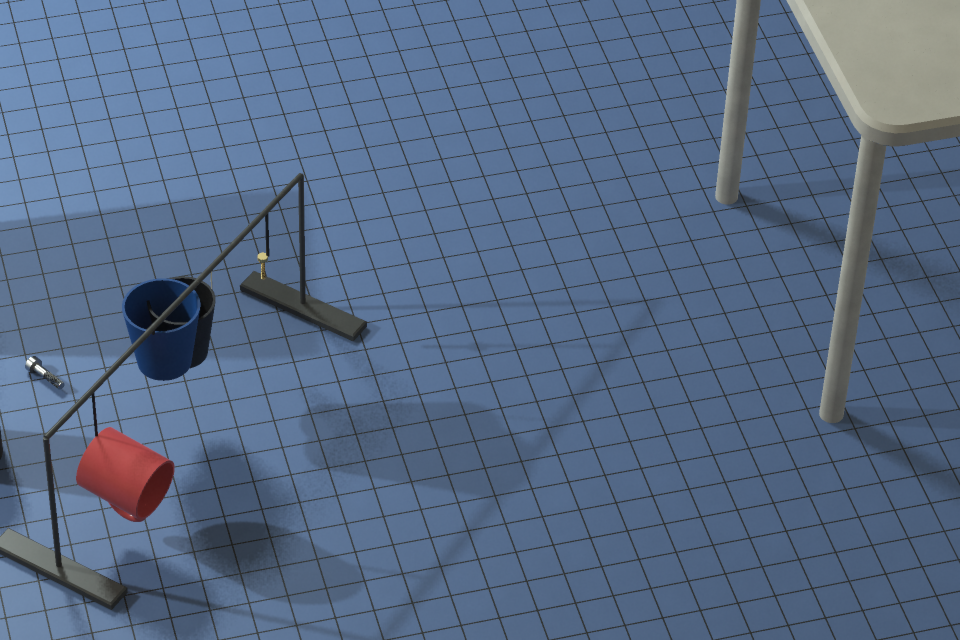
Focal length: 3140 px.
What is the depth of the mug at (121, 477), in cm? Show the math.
Actual size ≈ 7.0 cm
Edge pixels: (108, 502), (141, 444)
Apparent size = √((141 − 108)² + (502 − 444)²) = 67 px
Distance = focal length × actual size / apparent size = 3140 × 7.0 / 67 = 328.1 cm
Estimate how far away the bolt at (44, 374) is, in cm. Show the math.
Actual size ≈ 5.2 cm
Edge pixels: (28, 359), (59, 389)
Apparent size = √((59 − 28)² + (389 − 359)²) = 43 px
Distance = focal length × actual size / apparent size = 3140 × 5.2 / 43 = 379.7 cm
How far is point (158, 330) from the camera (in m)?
3.46
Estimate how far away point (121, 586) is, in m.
3.39
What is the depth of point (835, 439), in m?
3.59
